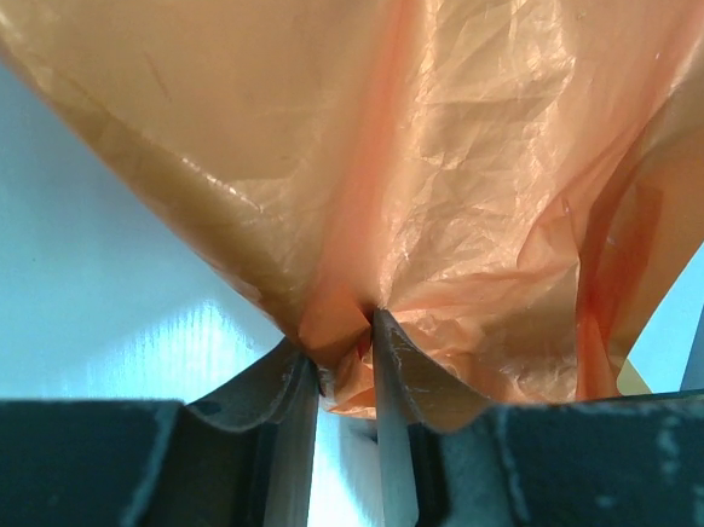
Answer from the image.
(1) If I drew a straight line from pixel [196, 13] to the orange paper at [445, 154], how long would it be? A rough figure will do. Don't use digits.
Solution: Three inches.
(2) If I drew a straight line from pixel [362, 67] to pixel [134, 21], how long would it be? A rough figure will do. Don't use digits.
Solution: Two inches.
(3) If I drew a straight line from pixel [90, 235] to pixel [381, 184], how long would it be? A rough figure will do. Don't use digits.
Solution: Three inches.
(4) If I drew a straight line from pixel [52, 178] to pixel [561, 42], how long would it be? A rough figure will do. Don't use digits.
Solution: Six inches.
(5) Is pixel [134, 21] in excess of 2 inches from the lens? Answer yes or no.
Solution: Yes.
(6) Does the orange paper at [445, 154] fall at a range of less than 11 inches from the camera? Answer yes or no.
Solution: Yes.
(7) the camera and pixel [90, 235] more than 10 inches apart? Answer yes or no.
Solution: No.
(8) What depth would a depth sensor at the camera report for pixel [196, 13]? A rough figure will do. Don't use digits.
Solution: Five inches.
